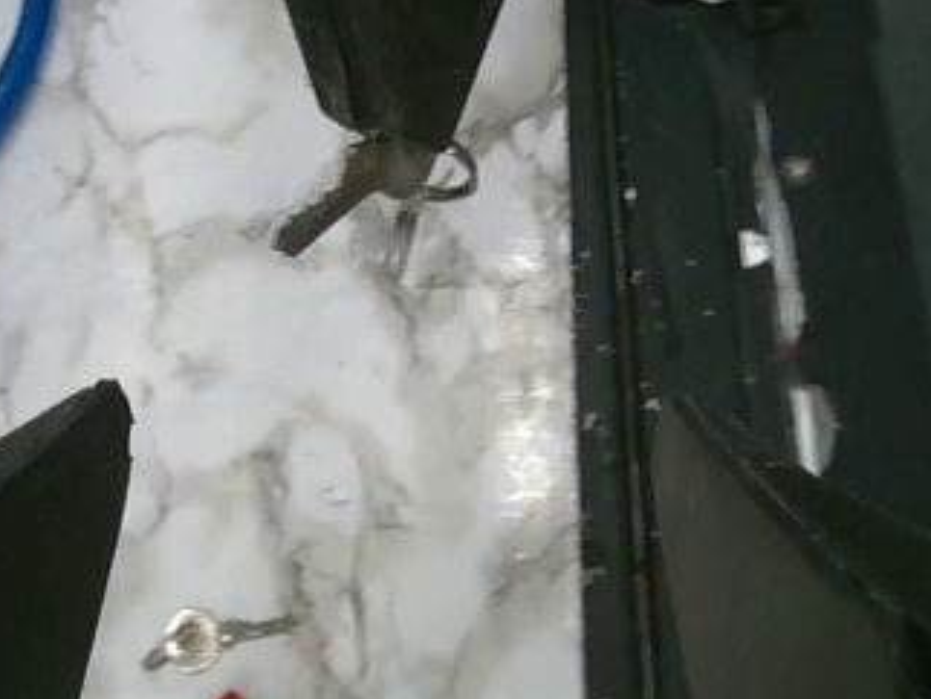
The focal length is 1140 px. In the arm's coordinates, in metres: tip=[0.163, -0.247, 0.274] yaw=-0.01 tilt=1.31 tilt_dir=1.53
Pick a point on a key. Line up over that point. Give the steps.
Key: at (195, 636)
Where the gripper would land: (325, 659)
Offset right in the image ~ -0.044 m
Offset up in the image ~ 0.007 m
Image right, in the arm's axes = (cos(yaw), sin(yaw)) = (cos(-0.01), sin(-0.01)) = (1.000, -0.010)
Image up, in the arm's axes = (-sin(yaw), cos(yaw)) = (0.010, 1.000)
Move = offset right * image right + offset up * image up = -0.044 * (1.000, -0.010) + 0.007 * (0.010, 1.000) = (-0.044, 0.007) m
Target = tip + move = (0.163, -0.247) + (-0.044, 0.007) = (0.119, -0.240) m
Distance to move = sqrt((-0.044)**2 + 0.007**2) = 0.045 m
Lined up before moving (within 0.02 m)? 0.045 >= 0.02, so no
